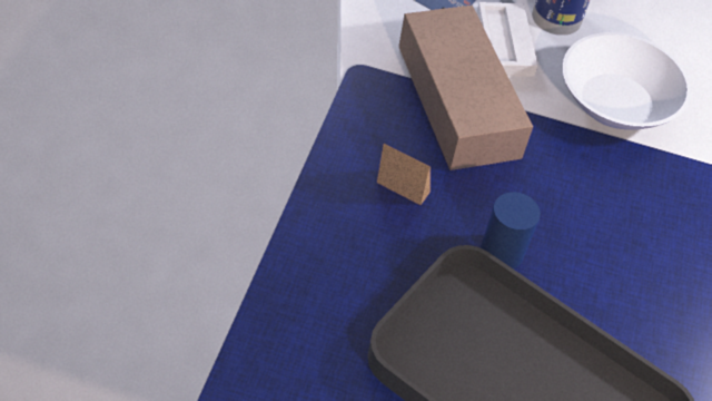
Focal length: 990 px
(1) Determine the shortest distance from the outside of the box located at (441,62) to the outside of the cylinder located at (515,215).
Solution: Approximately 3 inches
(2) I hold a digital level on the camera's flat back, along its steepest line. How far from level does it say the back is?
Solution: Approximately 38 deg
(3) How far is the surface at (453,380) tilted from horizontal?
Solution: Approximately 0 deg
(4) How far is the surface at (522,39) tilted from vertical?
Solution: Approximately 90 deg
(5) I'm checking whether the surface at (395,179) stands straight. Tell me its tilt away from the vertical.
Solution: Approximately 0 deg
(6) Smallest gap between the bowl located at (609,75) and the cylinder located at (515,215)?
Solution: Approximately 6 inches
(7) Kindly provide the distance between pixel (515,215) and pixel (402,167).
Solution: Approximately 5 inches
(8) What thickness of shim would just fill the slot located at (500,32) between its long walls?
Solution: Approximately 1 inch
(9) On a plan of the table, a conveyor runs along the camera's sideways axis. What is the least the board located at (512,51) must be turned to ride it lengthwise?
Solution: Approximately 87 deg
